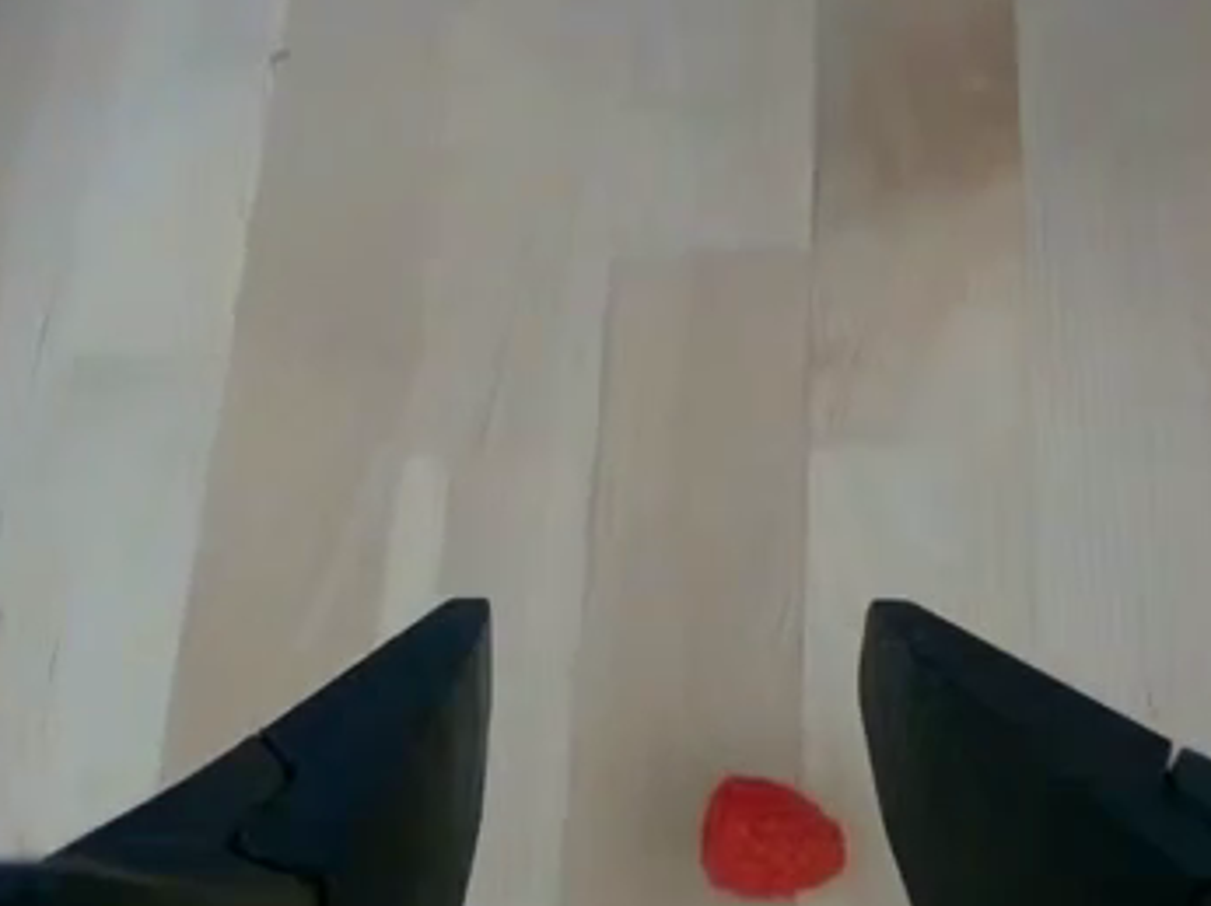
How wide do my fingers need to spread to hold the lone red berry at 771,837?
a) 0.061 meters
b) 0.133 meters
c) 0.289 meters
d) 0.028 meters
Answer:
d) 0.028 meters
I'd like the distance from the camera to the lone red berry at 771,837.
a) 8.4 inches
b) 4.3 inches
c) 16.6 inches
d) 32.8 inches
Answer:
a) 8.4 inches
